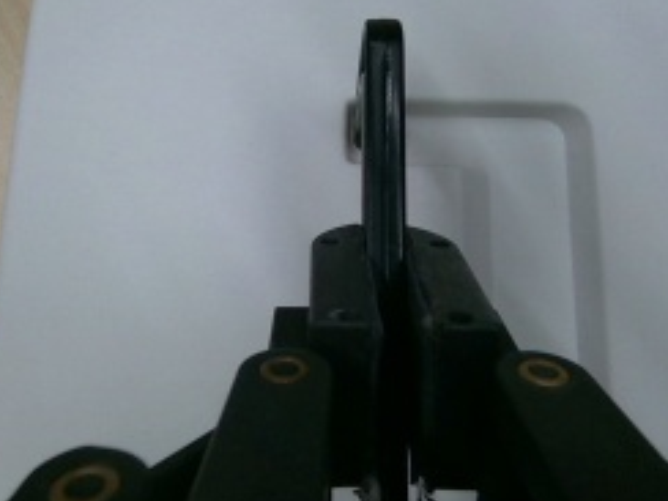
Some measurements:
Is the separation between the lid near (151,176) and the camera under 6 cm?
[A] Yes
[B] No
[B]

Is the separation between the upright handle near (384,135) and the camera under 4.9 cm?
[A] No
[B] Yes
[A]

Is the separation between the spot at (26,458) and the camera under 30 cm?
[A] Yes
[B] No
[A]

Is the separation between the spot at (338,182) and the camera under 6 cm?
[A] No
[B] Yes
[A]

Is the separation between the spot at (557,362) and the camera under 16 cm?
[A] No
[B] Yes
[B]

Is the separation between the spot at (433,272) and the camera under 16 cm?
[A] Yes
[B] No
[A]

